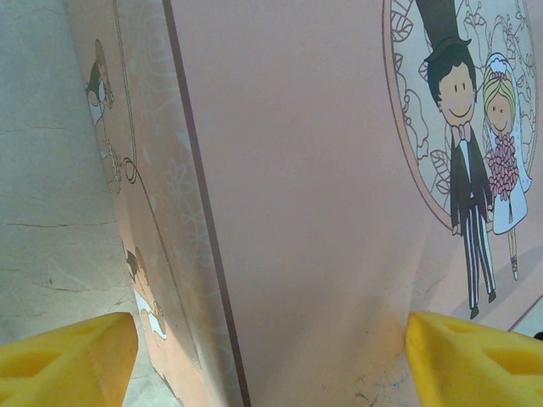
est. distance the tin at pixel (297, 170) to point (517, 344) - 6 centimetres
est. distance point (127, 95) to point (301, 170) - 4 centimetres
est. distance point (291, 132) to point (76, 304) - 10 centimetres
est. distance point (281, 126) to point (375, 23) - 4 centimetres
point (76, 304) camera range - 12 centimetres
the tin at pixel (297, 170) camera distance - 7 centimetres
